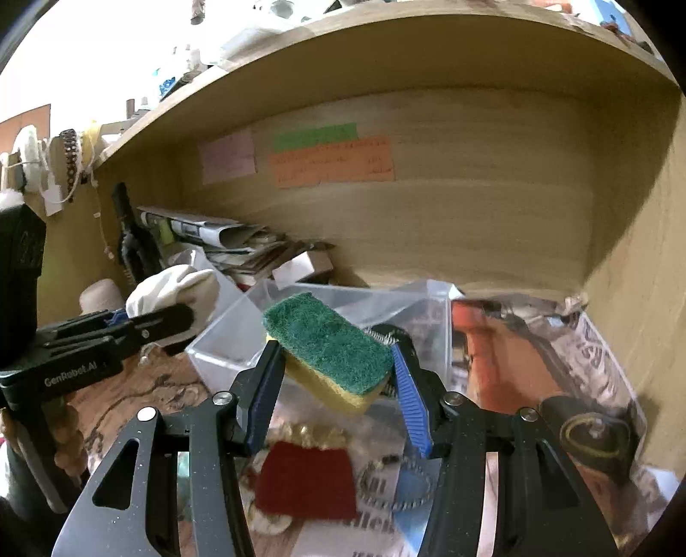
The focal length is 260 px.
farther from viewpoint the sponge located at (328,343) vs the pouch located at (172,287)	pouch
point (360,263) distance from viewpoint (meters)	0.434
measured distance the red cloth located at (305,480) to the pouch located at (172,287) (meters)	0.173
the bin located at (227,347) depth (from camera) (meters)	0.297
